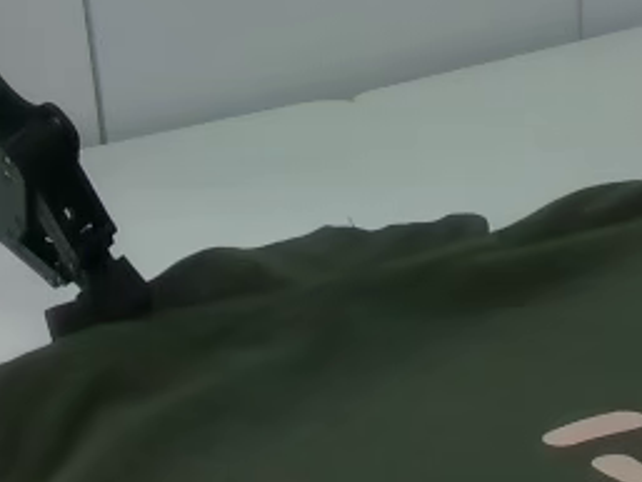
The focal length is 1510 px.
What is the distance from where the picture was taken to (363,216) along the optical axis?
2.346 feet

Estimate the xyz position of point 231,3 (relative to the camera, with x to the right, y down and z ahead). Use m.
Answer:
(-0.058, -0.152, 0.958)

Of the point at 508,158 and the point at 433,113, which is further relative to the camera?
the point at 433,113

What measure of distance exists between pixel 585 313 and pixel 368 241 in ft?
0.390

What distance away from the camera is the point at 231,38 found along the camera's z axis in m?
0.964

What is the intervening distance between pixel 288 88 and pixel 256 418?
0.526 m

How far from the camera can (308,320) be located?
22.04 inches

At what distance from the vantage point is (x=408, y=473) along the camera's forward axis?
449mm

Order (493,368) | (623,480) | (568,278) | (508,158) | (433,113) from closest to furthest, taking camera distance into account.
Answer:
(623,480) → (493,368) → (568,278) → (508,158) → (433,113)

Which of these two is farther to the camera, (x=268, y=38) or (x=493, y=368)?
(x=268, y=38)

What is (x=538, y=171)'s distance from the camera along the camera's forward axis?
76.4 cm

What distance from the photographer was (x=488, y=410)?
486 millimetres

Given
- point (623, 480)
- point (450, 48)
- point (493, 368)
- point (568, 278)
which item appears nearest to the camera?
point (623, 480)

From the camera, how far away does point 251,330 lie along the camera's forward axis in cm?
55.2

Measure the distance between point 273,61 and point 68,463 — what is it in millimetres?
545

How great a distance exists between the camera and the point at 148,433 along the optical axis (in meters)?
0.485

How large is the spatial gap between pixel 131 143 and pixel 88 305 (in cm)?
34.4

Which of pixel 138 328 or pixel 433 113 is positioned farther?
pixel 433 113

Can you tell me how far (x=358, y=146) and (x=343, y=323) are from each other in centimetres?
30.0

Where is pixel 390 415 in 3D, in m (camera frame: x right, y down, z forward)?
(0.022, 0.055, 0.487)

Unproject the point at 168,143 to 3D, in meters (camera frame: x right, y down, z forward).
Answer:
(-0.090, -0.058, 0.893)

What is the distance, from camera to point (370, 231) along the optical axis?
26.17 inches

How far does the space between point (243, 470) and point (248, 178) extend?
358mm
